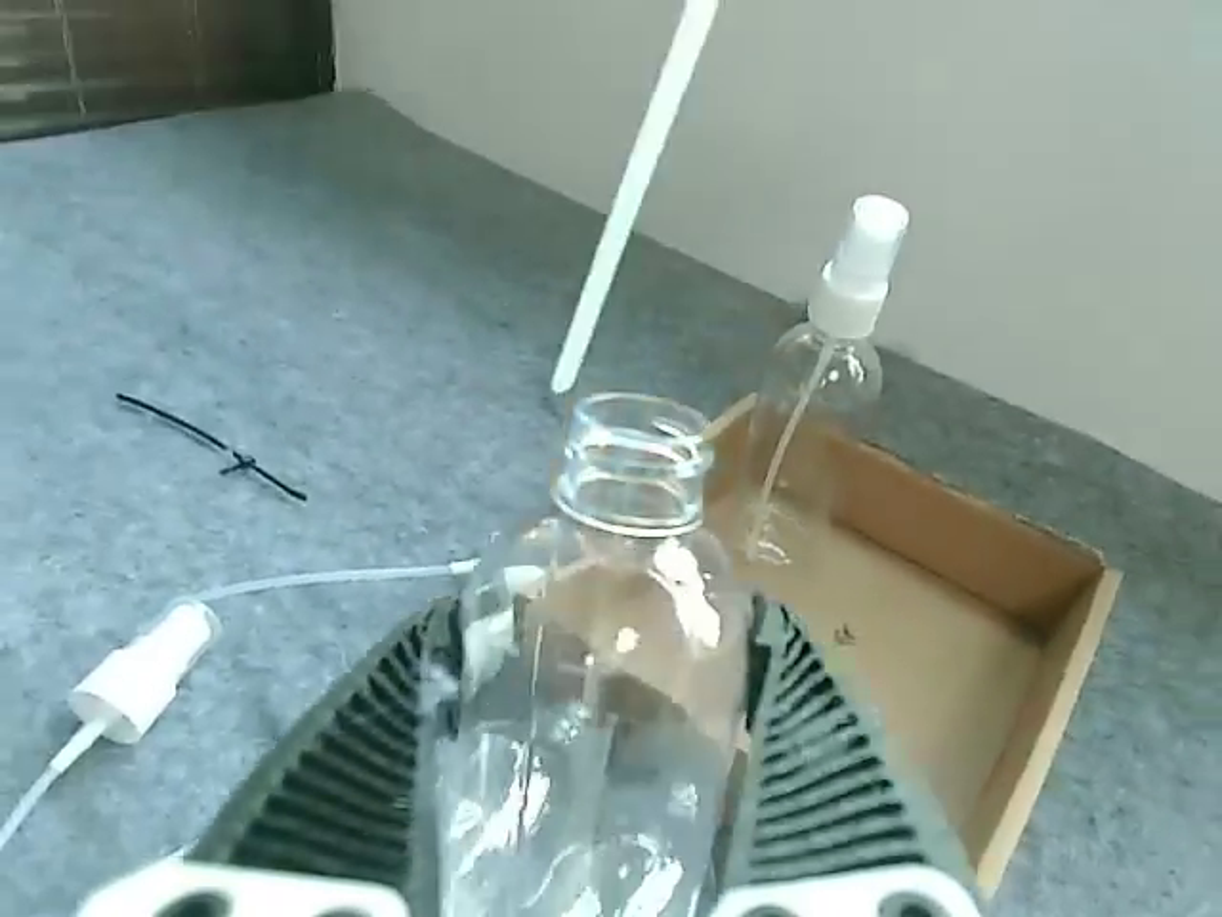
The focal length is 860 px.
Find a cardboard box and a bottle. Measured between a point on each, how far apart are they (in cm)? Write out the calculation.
Cardboard box: at (961, 616), depth ≈ 33.6 cm
Bottle: at (821, 386), depth ≈ 29.9 cm
Difference across the image ≈ 10.6 cm
Depth difference = 33.6 - 29.9 = 3.7 cm
Distance = √(difference across the image² + depth difference²) = √(10.6² + 3.7²) = 11.2 cm
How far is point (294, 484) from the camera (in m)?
0.348
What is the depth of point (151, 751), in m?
0.252
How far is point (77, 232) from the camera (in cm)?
48.3
